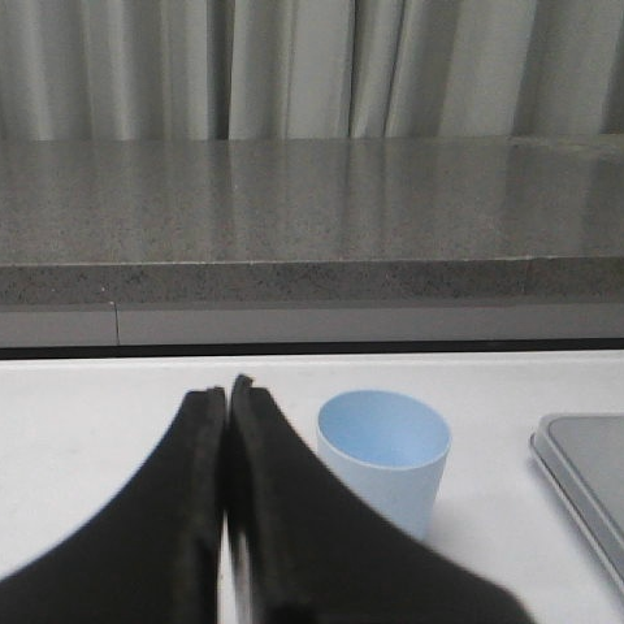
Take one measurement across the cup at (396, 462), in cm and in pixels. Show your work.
Actual size ≈ 6.7 cm
Endpoints: (318, 441), (440, 474)
Size in pixels = √((440 − 318)² + (474 − 441)²) = 126 px
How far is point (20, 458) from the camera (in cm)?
46.7
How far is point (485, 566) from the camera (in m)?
0.375
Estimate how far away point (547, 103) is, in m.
1.198
